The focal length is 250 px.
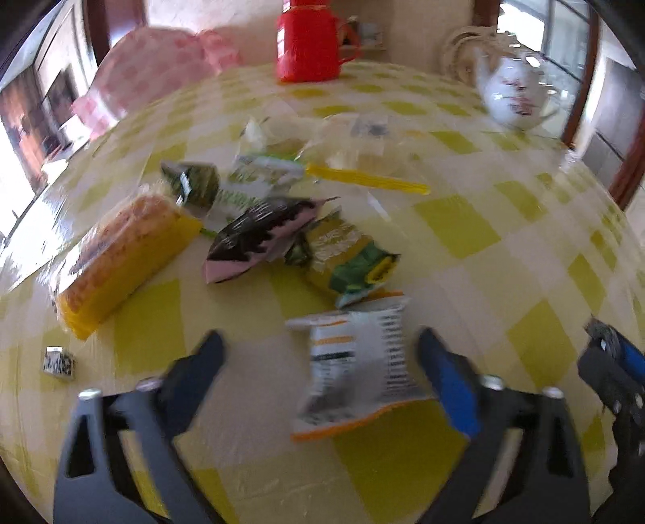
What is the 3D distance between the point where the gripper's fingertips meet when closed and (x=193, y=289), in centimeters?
7.8

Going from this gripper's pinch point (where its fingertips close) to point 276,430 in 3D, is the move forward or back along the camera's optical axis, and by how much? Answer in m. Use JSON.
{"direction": "back", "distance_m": 0.040}

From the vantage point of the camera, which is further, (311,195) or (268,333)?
(311,195)

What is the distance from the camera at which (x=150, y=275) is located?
132 mm

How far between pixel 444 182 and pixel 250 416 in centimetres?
22.1

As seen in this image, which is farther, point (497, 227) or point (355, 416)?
point (497, 227)

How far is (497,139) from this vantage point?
0.880 feet

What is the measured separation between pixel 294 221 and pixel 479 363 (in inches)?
4.83

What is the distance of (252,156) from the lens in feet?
0.506

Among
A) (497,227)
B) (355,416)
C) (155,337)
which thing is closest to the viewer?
(355,416)

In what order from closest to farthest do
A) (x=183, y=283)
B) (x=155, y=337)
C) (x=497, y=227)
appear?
(x=155, y=337)
(x=183, y=283)
(x=497, y=227)

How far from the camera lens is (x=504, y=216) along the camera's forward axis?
0.168 m

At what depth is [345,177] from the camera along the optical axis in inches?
6.40

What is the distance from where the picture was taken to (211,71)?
2.476 feet

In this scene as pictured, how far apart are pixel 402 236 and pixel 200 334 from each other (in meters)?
0.134

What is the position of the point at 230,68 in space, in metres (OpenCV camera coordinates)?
(-0.428, -0.919, 0.826)

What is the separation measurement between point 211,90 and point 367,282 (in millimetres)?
592

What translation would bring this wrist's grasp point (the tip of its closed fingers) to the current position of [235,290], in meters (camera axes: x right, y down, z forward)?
(-0.048, -0.021, 0.001)

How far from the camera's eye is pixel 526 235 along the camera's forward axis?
6.14 inches

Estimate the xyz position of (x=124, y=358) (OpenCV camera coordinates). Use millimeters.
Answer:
(-115, 55, 103)

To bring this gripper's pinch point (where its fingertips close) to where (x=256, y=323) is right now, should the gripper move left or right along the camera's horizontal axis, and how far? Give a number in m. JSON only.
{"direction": "left", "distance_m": 0.033}

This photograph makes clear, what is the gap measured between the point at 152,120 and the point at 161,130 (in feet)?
0.402

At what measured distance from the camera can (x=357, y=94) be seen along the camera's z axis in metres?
0.339

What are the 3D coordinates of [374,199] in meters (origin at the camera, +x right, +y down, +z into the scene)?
(0.038, -0.048, 0.175)

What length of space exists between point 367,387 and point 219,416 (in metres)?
0.069

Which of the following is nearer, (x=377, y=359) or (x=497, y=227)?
(x=377, y=359)

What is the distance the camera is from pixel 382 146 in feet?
0.518
